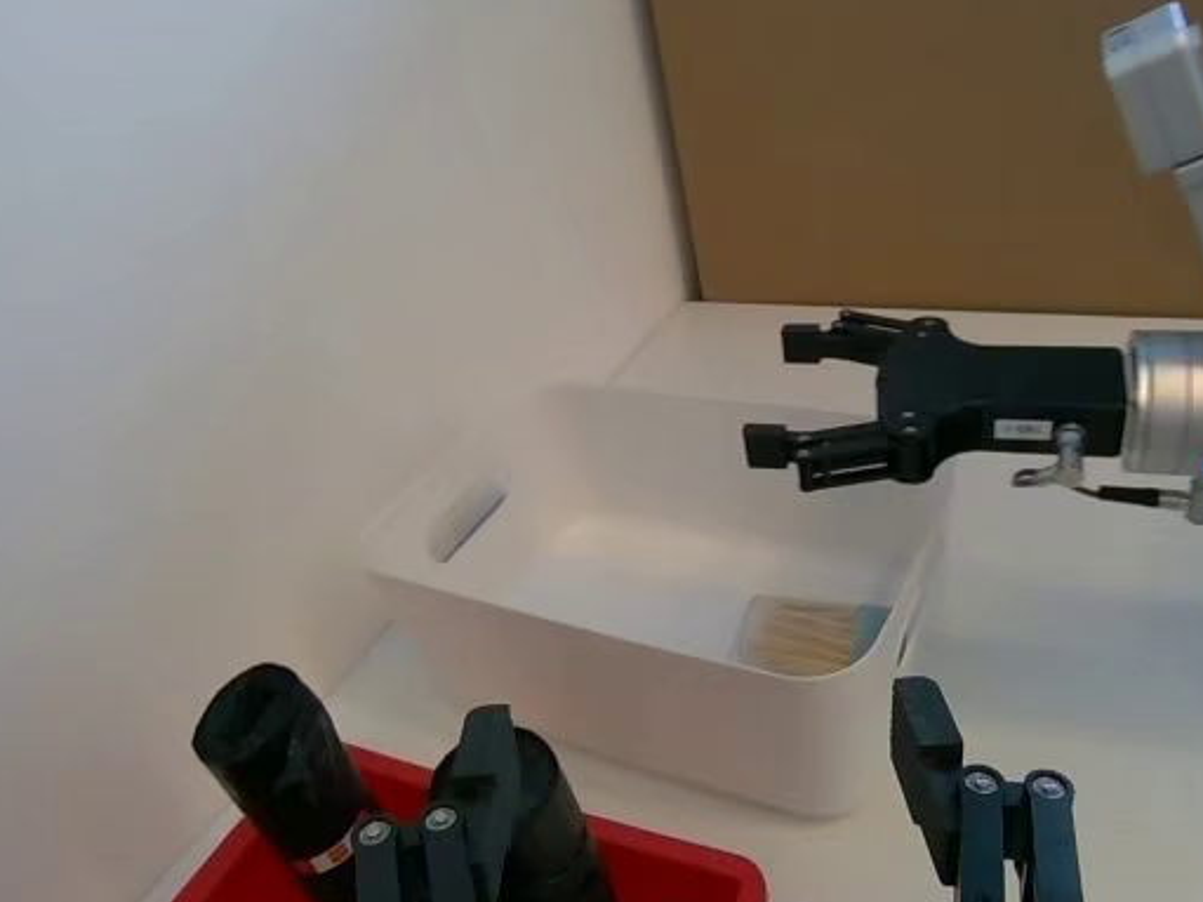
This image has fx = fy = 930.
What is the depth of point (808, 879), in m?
0.42
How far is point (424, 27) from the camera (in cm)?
61.7
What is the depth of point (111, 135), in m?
0.44
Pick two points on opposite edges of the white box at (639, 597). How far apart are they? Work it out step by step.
Actual size ≈ 21.5 cm
Opposite edges: (601, 751), (688, 399)
Apparent size = √((688 - 601)² + (751 - 399)²) = 363 px
